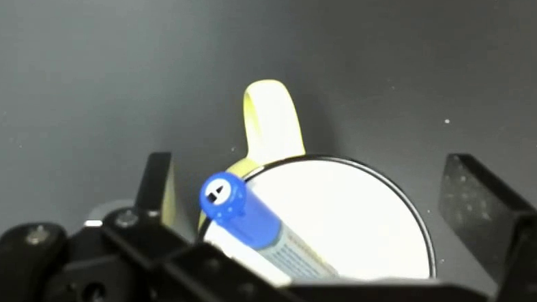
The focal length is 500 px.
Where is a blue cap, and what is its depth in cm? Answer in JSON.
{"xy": [233, 208], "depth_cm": 17.0}
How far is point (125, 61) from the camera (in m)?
0.278
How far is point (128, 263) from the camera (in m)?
0.105
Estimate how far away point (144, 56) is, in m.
0.279
